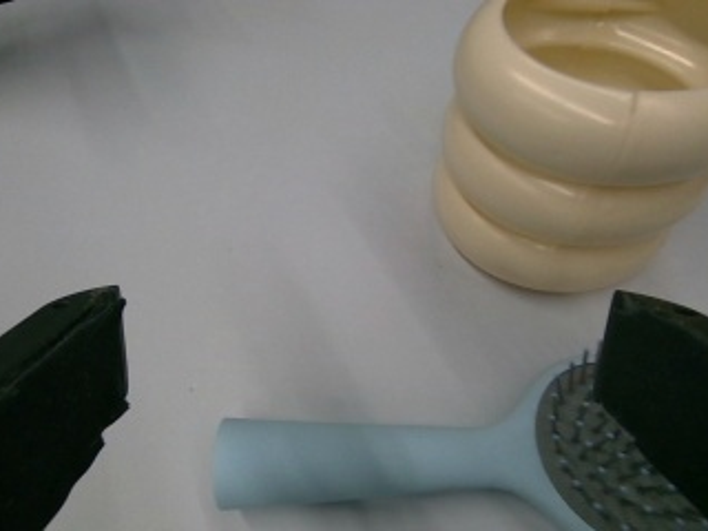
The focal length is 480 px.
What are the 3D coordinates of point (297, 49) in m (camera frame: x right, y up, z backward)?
(-0.041, 0.154, -0.341)

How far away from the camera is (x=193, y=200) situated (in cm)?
25.9

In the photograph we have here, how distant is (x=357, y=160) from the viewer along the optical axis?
27.5cm

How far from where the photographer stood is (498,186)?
0.600 ft

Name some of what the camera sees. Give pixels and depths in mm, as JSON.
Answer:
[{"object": "holder", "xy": [607, 133], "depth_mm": 151}, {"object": "brush", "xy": [363, 459], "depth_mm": 167}]

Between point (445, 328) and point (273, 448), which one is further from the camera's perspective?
point (445, 328)

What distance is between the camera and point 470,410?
19.3cm

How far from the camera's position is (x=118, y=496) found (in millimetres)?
175

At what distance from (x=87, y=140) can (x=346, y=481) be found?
0.850 ft

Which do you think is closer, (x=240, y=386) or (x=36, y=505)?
(x=36, y=505)

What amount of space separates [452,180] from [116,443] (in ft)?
0.581

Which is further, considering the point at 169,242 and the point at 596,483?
the point at 169,242

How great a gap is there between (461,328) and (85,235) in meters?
0.199

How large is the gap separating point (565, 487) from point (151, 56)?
0.363 metres

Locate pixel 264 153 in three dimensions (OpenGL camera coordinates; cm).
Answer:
(-5.3, 6.6, -28.0)

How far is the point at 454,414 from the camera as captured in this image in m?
0.192

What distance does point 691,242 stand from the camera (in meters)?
0.239

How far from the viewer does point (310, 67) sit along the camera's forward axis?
0.327 meters
